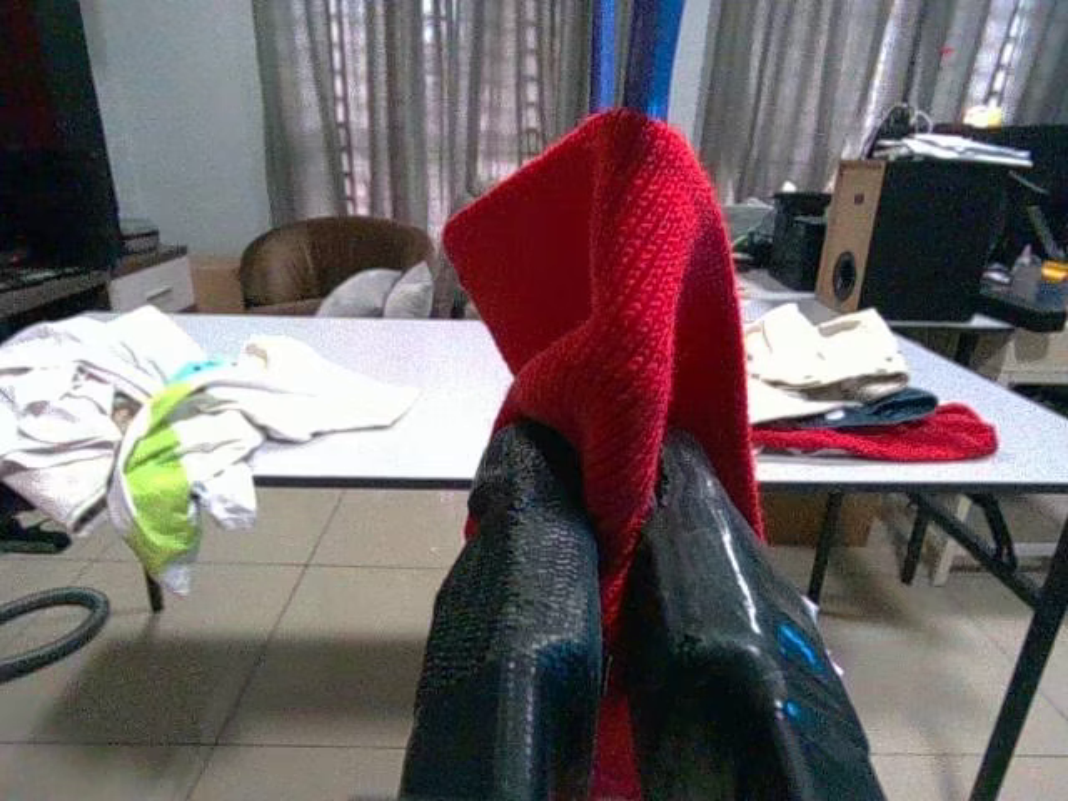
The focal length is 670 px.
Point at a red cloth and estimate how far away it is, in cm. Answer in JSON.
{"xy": [603, 287], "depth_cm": 6.8}
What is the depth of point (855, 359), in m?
0.908
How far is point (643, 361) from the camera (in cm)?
6.5
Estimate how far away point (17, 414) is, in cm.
75.6
